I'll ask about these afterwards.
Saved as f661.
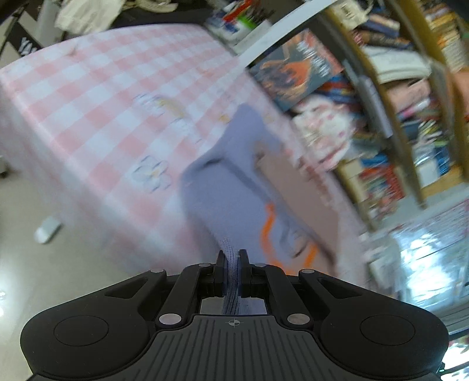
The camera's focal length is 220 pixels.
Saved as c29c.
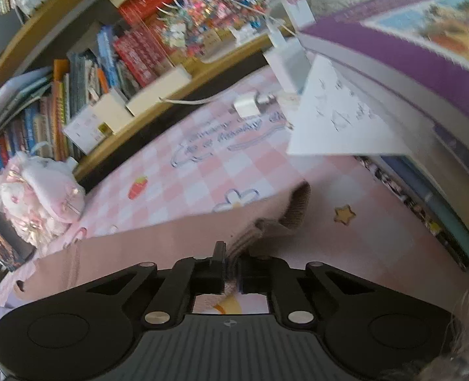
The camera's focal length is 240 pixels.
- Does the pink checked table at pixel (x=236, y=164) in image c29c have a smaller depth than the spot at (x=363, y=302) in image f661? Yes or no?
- No
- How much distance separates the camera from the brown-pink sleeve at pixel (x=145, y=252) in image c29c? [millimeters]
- 228 mm
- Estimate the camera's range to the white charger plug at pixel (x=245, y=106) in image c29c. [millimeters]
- 285 mm
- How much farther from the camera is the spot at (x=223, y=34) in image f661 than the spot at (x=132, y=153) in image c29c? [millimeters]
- 132 mm
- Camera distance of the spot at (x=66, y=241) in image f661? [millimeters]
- 129 mm
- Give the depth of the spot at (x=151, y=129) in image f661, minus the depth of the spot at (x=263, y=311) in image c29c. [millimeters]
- 89 mm
